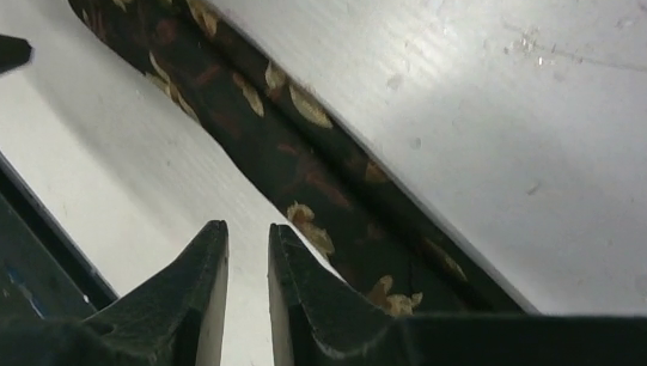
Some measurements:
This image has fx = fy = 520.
Between the spot at (531, 290) and the spot at (26, 68), the more distant from the lens is the spot at (26, 68).
Taking depth into account, the spot at (164, 84) and the spot at (187, 10) are 3.1 centimeters apart.
Measured from the camera, the spot at (164, 84) is 20.4 centimeters away.
From where the picture was taken, the spot at (386, 160) is about 18.7 centimeters away.
In camera coordinates, the spot at (278, 184) has a depth of 19.3 centimeters.
